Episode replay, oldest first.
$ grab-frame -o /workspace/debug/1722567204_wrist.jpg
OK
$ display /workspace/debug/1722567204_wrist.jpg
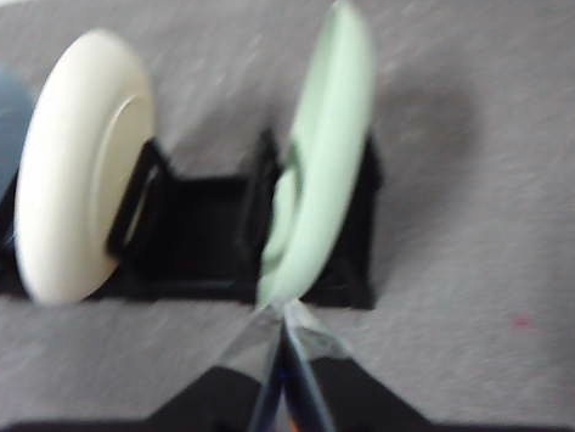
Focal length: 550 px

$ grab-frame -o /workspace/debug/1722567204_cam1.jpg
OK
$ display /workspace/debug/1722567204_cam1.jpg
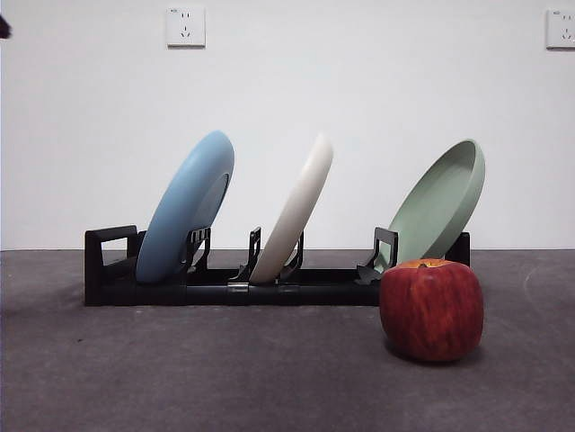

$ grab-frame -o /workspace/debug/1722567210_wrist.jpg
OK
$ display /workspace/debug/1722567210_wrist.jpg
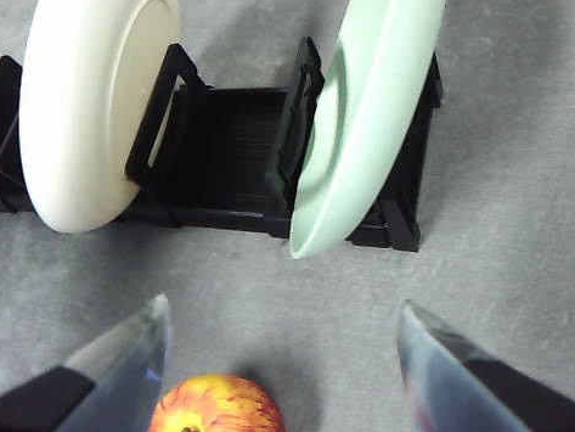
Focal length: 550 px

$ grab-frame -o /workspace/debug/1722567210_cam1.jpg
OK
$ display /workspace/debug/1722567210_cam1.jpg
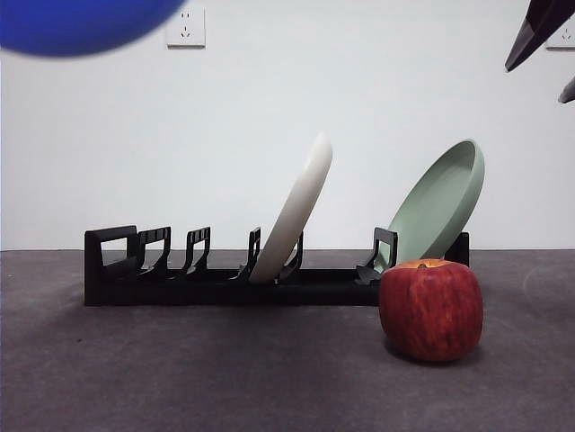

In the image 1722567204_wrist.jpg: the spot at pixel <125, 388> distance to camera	0.405 m.
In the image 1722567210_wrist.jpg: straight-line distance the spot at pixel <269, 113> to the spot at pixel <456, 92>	0.138 m.
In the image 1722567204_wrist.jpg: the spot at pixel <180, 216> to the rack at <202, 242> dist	0.038 m.
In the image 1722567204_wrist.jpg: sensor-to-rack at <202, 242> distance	0.457 m.
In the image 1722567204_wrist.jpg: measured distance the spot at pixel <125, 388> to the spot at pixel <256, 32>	0.398 m.
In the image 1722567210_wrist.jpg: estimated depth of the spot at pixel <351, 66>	0.372 m.
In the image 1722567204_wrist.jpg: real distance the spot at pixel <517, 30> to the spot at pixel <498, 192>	0.175 m.
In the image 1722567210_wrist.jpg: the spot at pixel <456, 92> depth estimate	0.378 m.
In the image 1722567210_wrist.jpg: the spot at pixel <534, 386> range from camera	0.092 m.
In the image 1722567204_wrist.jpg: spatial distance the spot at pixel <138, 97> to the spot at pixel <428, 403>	0.280 m.
